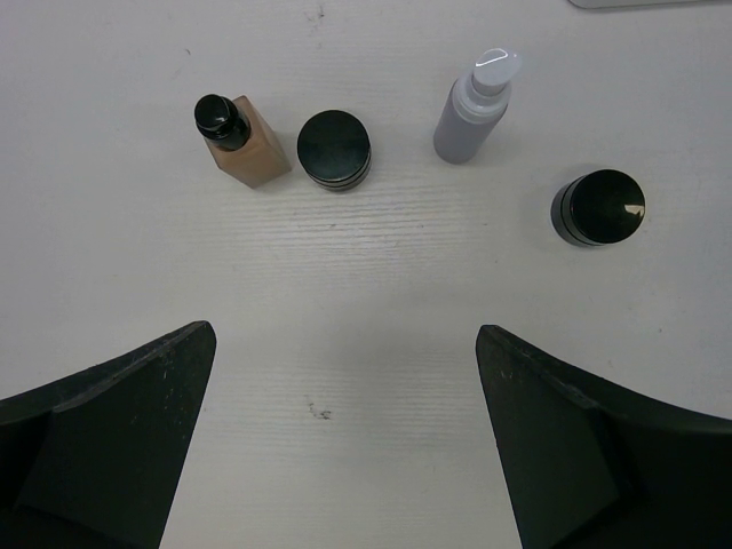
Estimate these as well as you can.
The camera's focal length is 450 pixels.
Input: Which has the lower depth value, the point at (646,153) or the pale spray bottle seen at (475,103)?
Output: the pale spray bottle seen at (475,103)
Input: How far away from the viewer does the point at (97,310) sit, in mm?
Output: 312 mm
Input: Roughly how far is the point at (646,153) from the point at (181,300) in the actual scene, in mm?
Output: 329 mm
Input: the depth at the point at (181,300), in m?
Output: 0.309 m
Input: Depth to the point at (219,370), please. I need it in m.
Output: 0.309 m
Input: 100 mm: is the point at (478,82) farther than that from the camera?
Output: yes
